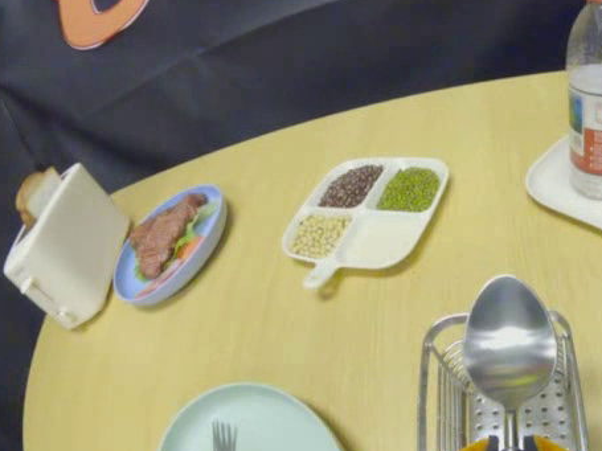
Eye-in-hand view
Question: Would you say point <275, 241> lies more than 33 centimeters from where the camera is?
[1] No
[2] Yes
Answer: 2

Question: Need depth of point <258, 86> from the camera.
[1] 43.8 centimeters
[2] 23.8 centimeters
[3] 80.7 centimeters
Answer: 3

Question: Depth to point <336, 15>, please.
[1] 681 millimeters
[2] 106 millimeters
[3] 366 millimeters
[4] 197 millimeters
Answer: 1

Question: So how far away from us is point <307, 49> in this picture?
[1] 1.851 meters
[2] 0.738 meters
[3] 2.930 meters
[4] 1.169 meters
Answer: 2

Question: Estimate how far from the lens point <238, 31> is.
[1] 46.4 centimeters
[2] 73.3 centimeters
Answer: 2

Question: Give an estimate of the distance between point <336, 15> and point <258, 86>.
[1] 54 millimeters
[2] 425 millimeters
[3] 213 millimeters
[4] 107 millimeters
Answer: 3

